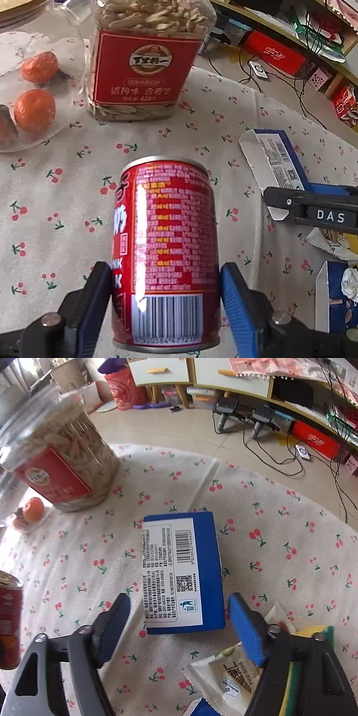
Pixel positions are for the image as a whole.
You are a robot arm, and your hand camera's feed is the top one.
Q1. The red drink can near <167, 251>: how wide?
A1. 0.046 meters

